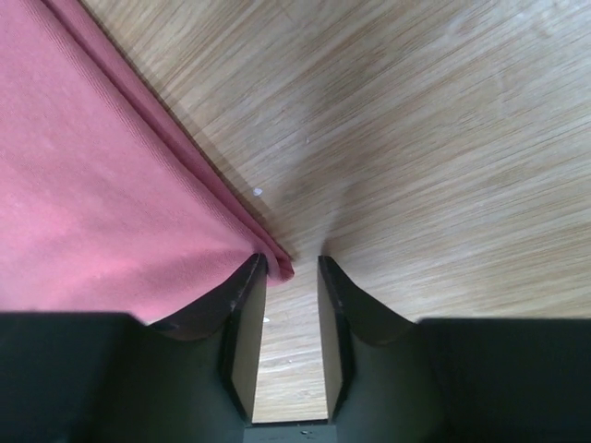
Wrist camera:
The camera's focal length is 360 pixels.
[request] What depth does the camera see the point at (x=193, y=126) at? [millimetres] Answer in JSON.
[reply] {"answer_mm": 128}
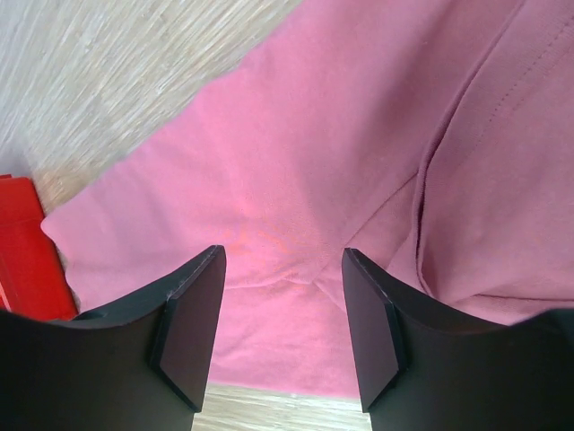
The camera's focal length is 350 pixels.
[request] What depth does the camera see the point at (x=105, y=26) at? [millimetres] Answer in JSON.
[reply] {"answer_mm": 297}
